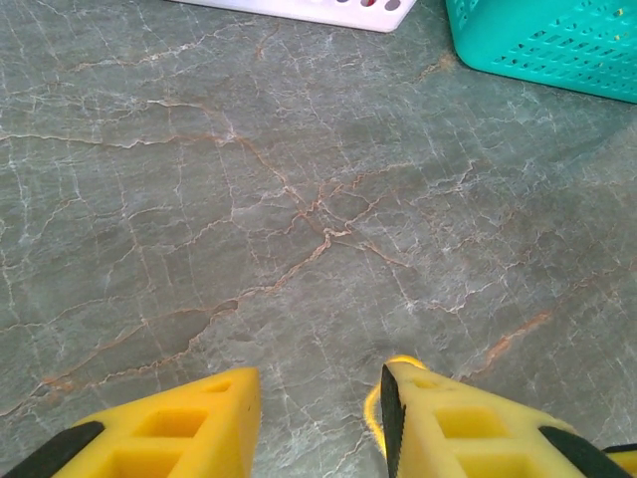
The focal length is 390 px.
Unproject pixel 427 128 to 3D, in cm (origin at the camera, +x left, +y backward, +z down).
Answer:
(-6.7, -22.9, -6.5)

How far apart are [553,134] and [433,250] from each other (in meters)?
0.140

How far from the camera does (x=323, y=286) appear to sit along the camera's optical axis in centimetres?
18.1

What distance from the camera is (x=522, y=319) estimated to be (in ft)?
0.692

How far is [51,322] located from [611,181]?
33.7 centimetres

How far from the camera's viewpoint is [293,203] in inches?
7.41

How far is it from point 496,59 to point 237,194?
0.182 m

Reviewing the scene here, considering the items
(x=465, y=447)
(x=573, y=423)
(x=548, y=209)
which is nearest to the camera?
(x=465, y=447)

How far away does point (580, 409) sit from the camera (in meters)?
0.206

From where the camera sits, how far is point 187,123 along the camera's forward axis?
18.3 cm

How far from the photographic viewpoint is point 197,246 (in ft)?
0.552

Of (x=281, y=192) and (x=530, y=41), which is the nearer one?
(x=281, y=192)

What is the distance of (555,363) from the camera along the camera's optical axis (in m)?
0.209

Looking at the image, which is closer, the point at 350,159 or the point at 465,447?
the point at 465,447

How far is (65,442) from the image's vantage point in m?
0.061

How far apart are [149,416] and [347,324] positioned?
0.118 metres

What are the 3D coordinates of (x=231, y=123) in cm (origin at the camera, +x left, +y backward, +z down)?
(4.0, -19.0, -5.6)

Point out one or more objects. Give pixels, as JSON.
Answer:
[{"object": "yellow cable", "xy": [372, 417]}]
